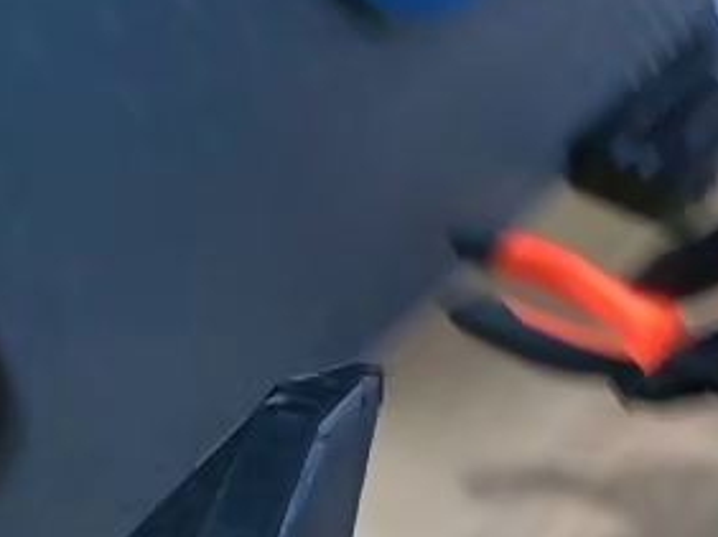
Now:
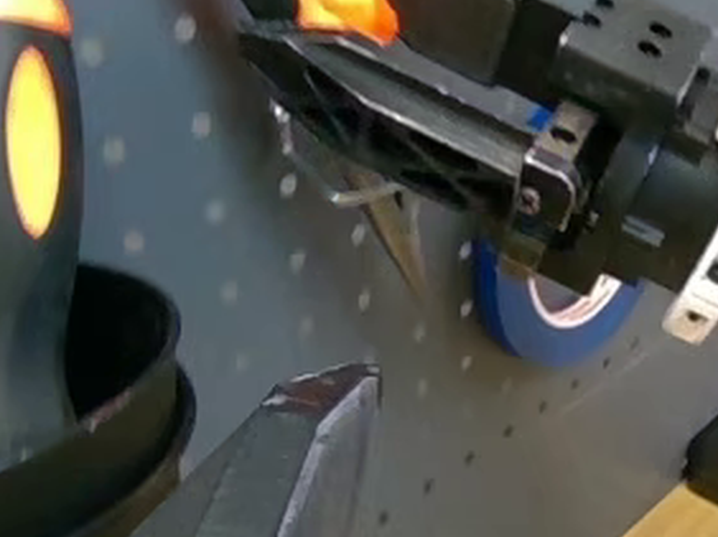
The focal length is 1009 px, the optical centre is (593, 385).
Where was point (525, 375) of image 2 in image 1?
[371, 28]
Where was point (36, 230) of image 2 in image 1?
out of view
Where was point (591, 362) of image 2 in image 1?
[447, 26]
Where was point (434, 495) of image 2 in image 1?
[276, 161]
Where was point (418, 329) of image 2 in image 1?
out of view
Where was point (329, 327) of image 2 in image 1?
out of view
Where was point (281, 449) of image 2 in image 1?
on the gripper
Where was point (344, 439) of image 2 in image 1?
on the gripper
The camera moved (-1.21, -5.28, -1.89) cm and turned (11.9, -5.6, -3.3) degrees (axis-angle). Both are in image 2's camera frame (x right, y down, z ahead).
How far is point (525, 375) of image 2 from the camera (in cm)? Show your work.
Same point in image 1: (371, 28)
Lens distortion: small
With the camera's turn undone = (371, 28) rotated by (-11.9, 5.6, 3.3) degrees = (495, 246)
Disparity in y = 246 − 375 = -129 px
Pixels from centre = 246 − 385 = -139 px
Depth = (focal length × move down − pixels from centre × move ahead) / disparity = (1009 × (-5.28) − (-139) × (-1.89)) / (-129) = (-5327.52 − 262.71) / (-129) = -5590.23 / (-129) = 43.3 cm
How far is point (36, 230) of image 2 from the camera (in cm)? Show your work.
Same point in image 1: out of view, so can't triangulate
Depth ≈ 18.1 cm
